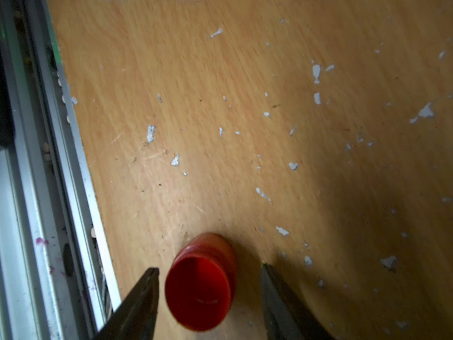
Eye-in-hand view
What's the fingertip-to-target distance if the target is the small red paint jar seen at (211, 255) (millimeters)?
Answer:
about 17 mm
